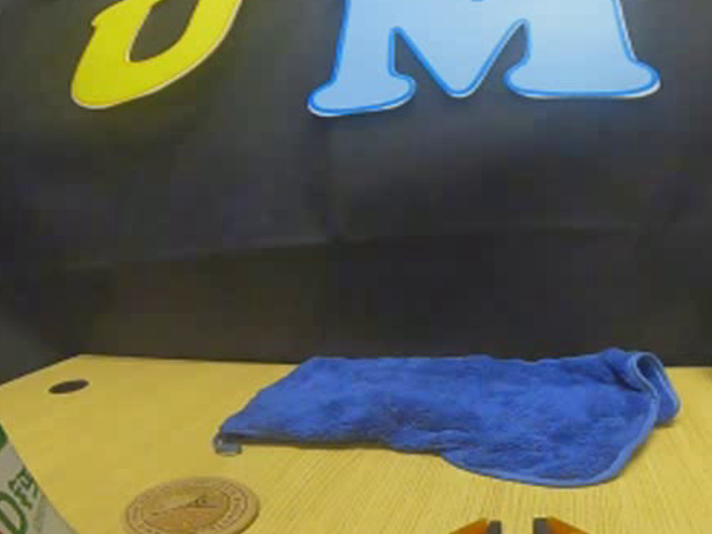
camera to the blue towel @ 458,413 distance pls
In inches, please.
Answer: approx. 16.0 inches
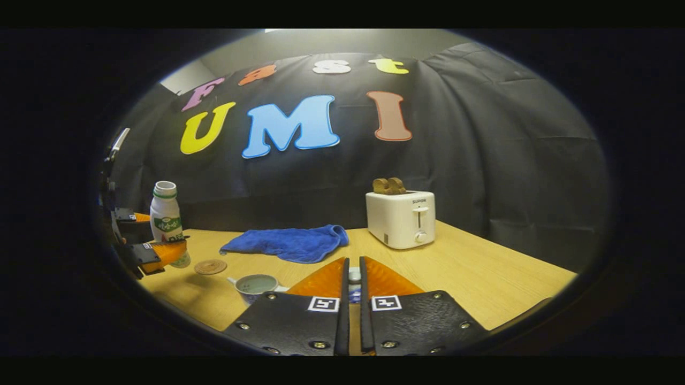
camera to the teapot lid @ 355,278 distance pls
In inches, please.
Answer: approx. 4.1 inches
